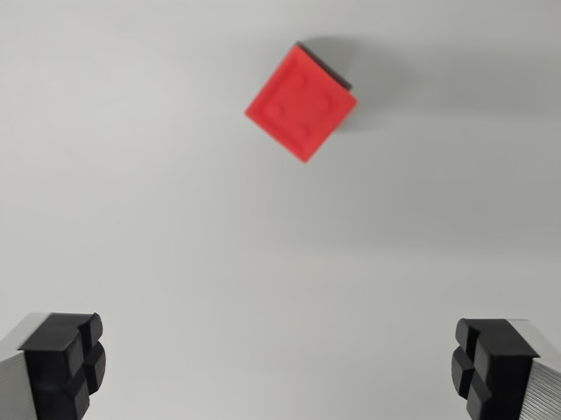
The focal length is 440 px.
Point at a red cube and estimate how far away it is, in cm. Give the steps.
Location: (301, 102)
Edge pixels: (273, 137), (327, 72)
Apparent size = sqrt((327 - 273)**2 + (137 - 72)**2) = 85 px
Actual size ~ 5.5 cm
Depth = focal length * actual size / apparent size = 440 * 5.5 / 85 = 28.5 cm
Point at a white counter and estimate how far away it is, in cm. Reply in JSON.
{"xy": [174, 220], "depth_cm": 42.7}
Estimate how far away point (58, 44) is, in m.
0.377
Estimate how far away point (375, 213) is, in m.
0.429
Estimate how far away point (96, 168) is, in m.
0.411
